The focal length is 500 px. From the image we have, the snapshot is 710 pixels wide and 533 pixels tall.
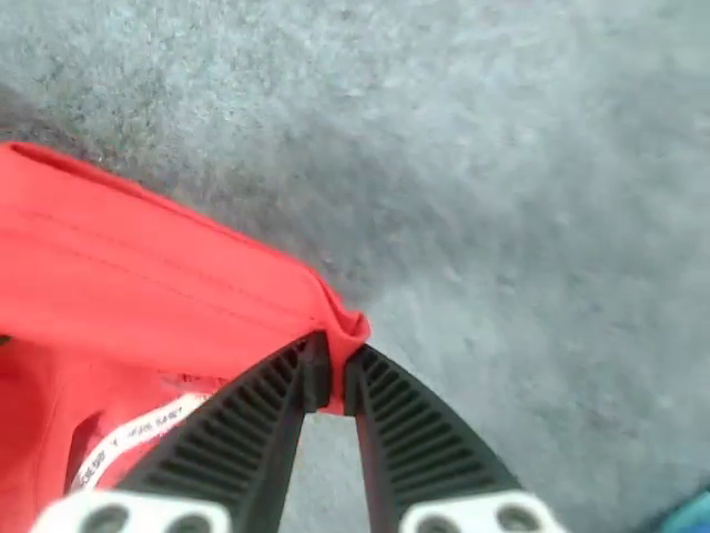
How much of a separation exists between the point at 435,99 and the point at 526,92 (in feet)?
0.126

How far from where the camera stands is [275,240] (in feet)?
0.710

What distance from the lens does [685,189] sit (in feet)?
0.736

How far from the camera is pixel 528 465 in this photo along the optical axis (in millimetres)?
249

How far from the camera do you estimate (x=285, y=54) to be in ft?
0.659

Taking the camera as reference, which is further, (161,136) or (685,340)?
(685,340)

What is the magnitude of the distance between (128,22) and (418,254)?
0.488ft

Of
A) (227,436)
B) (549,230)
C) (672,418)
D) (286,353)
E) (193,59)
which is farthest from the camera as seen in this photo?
(672,418)

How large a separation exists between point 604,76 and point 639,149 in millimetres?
36

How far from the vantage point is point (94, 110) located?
7.88 inches

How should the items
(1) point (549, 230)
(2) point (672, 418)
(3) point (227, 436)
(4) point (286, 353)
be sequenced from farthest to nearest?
(2) point (672, 418)
(1) point (549, 230)
(4) point (286, 353)
(3) point (227, 436)

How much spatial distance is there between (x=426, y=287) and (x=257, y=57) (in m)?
0.119

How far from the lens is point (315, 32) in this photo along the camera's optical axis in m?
0.200

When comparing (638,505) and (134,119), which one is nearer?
(134,119)

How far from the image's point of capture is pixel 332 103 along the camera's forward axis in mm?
206

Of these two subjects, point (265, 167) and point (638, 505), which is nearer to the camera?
point (265, 167)

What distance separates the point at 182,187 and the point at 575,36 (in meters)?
0.174

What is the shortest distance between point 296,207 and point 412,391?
124 mm

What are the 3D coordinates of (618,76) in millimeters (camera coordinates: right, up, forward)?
(106, 80, 211)

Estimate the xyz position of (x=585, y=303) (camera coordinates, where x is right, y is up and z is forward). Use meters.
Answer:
(0.102, -0.017, 0.233)

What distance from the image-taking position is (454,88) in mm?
208

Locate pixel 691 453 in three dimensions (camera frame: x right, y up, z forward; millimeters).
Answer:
(166, -95, 255)

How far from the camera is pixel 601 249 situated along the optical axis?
0.228 metres
